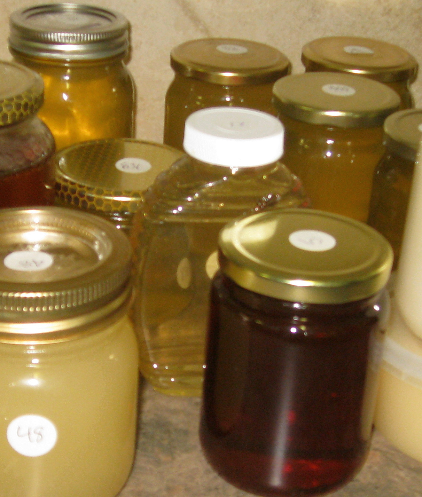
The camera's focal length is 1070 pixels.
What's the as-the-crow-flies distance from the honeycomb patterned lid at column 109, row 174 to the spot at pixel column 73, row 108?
70mm
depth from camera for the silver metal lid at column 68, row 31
605mm
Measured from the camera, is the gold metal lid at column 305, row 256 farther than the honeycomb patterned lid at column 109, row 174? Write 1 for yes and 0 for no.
0
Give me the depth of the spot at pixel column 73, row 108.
632mm
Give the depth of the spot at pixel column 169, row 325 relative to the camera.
566mm
